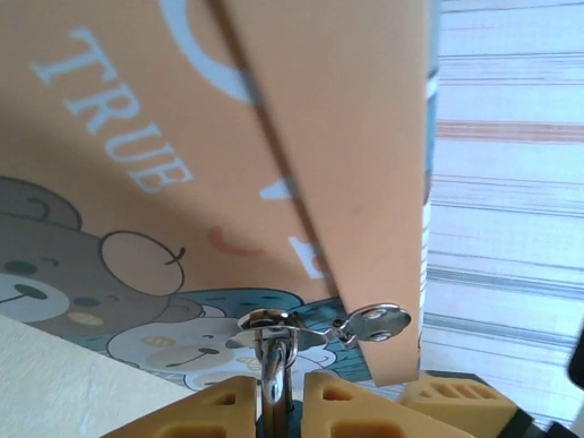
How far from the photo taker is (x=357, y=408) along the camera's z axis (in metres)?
0.074

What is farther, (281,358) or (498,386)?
(498,386)

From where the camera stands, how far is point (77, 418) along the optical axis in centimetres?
15.4

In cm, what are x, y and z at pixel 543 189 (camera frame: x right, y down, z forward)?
(36.7, -4.3, 65.8)

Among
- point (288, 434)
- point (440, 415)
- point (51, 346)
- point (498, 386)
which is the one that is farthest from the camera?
point (498, 386)

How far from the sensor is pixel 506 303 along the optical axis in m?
0.655

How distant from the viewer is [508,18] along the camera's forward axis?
0.697 m

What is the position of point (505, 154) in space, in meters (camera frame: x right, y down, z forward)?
(0.321, -0.097, 0.678)

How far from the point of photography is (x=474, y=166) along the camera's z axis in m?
0.690

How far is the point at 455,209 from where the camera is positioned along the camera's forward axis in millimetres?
691

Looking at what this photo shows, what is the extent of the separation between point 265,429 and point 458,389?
0.469ft

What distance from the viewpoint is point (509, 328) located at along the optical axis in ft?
2.131

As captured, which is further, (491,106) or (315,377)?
(491,106)

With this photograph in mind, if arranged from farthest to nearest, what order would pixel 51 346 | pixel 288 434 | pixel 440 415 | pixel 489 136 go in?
pixel 489 136, pixel 440 415, pixel 51 346, pixel 288 434

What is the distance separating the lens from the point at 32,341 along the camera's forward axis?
132 millimetres

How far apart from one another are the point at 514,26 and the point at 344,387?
76.8cm

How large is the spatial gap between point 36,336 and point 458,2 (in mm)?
782

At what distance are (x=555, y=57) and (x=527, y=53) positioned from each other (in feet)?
0.121

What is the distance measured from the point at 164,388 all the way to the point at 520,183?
2.052ft

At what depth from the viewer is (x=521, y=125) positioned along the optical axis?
0.677m

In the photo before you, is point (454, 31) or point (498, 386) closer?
point (498, 386)

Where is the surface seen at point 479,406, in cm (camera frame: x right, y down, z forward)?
(7.5, 7.5, 17.6)

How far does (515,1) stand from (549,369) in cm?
55.1
